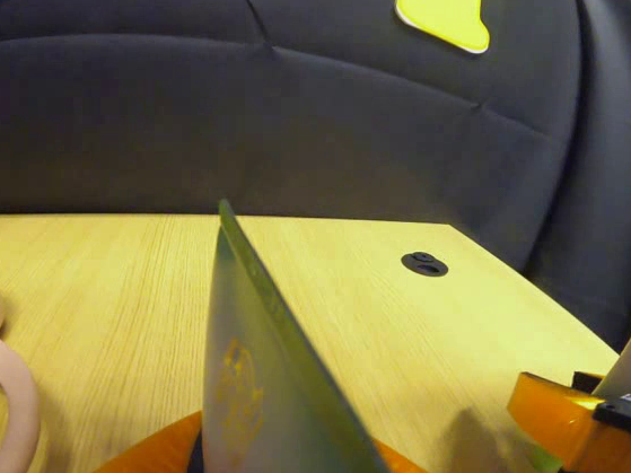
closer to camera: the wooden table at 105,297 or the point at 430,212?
wooden table at 105,297

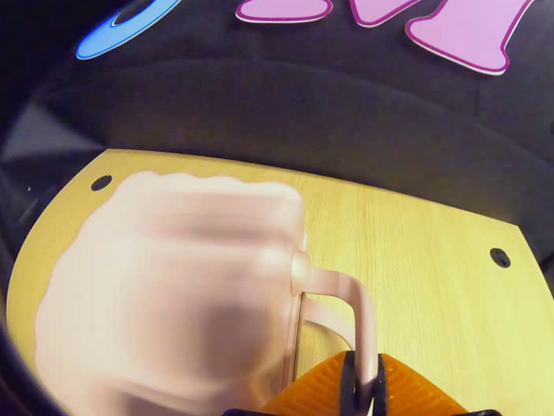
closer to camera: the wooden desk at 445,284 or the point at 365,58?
point at 365,58

